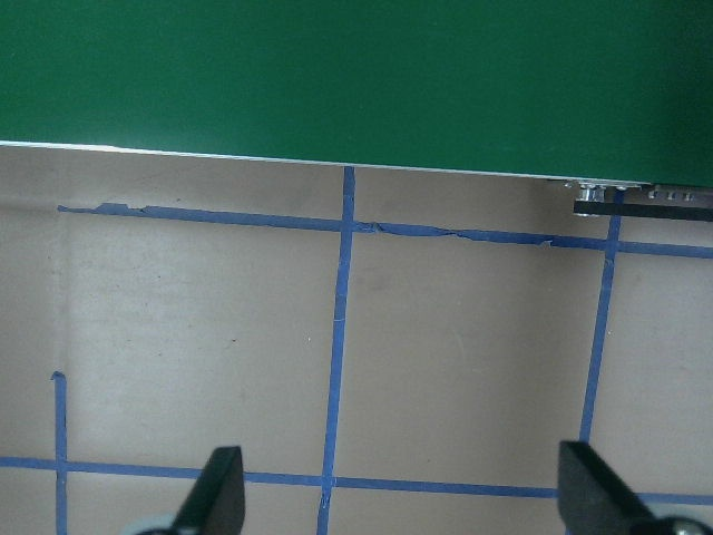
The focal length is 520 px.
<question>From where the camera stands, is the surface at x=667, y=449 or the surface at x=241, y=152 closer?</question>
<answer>the surface at x=241, y=152</answer>
